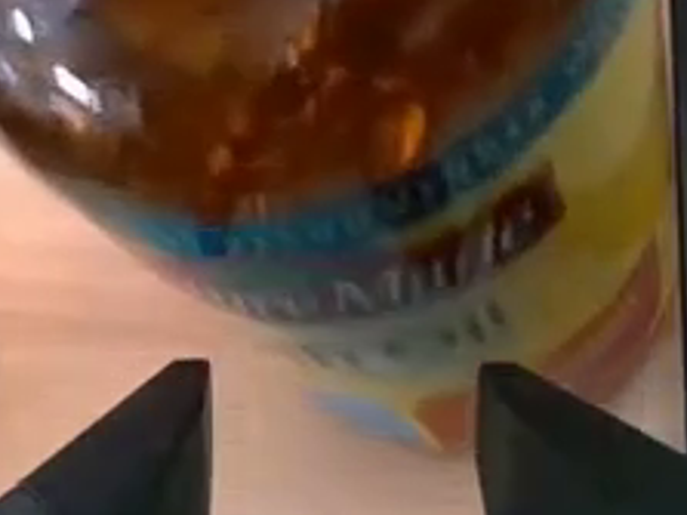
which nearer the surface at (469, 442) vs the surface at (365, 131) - the surface at (365, 131)
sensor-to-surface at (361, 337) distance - 111 millimetres
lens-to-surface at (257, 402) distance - 182 millimetres
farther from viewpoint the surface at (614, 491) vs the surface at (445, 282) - the surface at (445, 282)
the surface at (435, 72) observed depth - 81 millimetres
